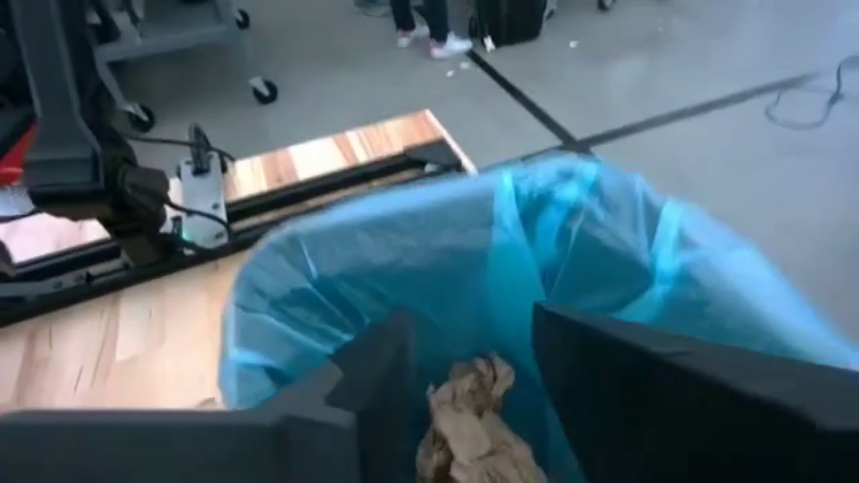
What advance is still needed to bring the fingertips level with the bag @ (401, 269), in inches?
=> about 3.5 inches
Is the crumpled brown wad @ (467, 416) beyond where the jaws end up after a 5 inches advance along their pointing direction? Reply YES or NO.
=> NO
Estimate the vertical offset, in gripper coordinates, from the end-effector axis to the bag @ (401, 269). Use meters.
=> down: 0.025 meters
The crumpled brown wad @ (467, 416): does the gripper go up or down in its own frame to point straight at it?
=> down
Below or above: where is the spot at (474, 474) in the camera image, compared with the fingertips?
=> below
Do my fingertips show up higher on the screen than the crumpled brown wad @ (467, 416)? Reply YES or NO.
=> YES
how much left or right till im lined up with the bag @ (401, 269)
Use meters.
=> left: 0.025 meters
